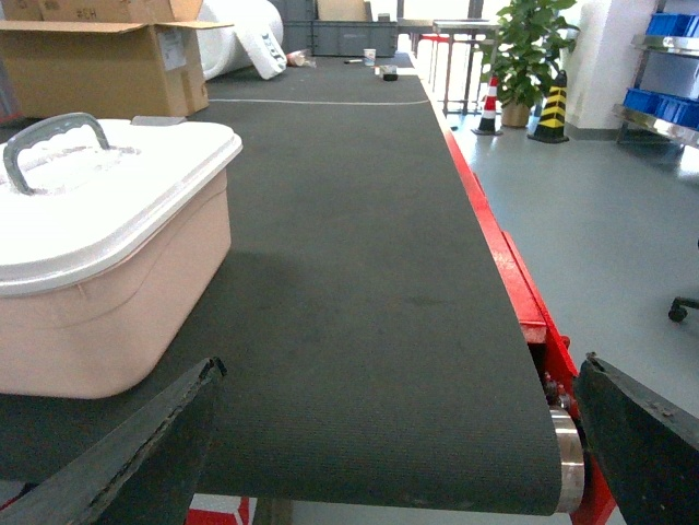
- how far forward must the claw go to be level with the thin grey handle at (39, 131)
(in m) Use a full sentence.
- The approach-axis offset between the TCP and the thin grey handle at (39, 131) is 0.292 metres.
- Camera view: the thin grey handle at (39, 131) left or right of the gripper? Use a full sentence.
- From the hand's current position, the thin grey handle at (39, 131) is to the left.
